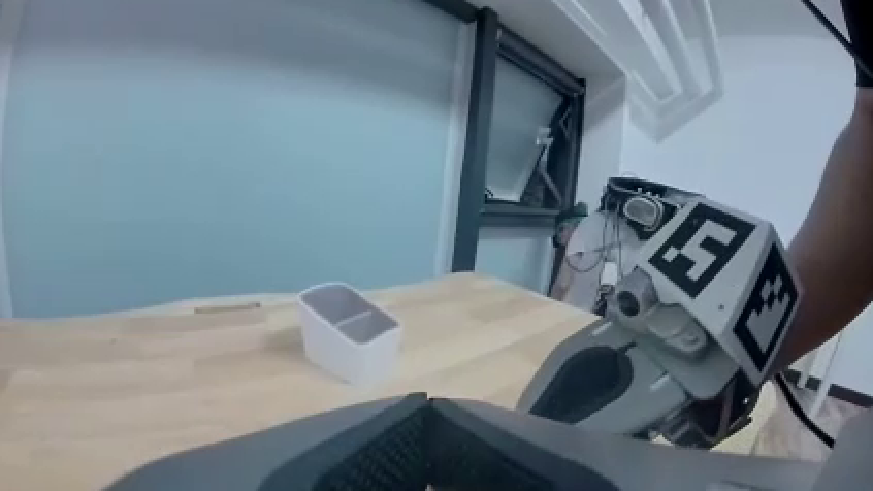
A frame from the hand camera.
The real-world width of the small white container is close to 14.2 cm.
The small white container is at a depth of 34.9 cm.
